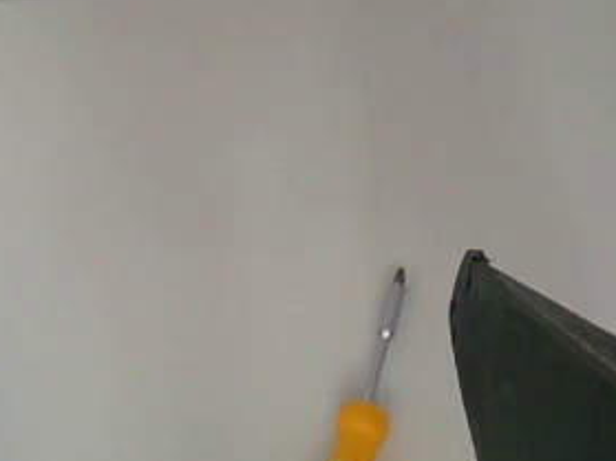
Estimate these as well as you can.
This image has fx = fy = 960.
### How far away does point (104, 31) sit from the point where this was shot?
643 mm

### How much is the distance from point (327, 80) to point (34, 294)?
231 mm

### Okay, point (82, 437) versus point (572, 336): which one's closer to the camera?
point (572, 336)

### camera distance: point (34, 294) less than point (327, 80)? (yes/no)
yes

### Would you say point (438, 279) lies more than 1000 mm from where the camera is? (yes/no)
no

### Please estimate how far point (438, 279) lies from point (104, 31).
286 mm

